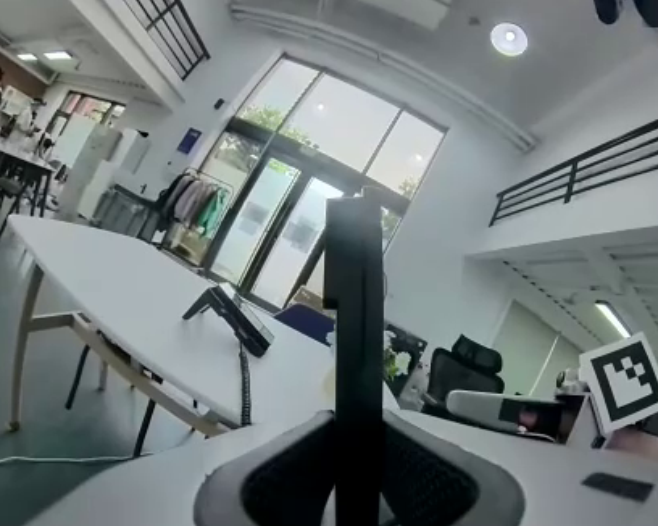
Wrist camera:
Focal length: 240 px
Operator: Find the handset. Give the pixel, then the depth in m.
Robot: [236, 318], 0.52m
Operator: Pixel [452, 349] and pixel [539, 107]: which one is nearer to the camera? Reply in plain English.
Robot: That would be pixel [452, 349].
